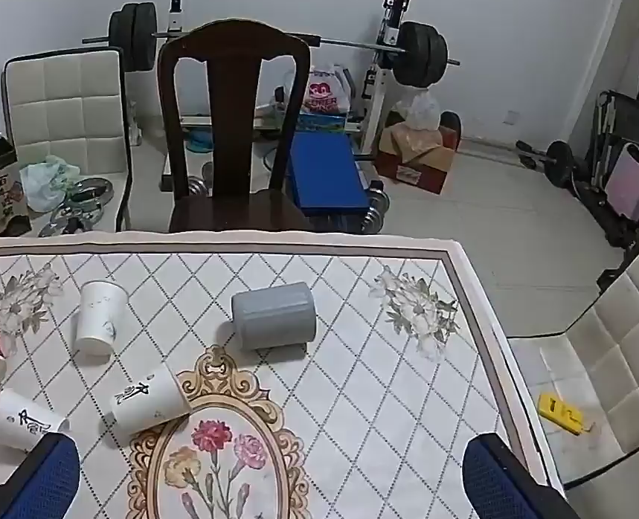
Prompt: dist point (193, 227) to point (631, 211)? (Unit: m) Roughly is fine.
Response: 2.4

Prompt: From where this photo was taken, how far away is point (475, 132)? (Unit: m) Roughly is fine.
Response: 2.7

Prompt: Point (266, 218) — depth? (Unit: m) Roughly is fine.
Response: 1.3

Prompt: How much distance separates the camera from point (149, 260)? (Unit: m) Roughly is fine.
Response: 0.7

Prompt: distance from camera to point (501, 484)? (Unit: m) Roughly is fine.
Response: 0.1

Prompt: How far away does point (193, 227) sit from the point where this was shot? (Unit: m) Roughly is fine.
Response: 1.3

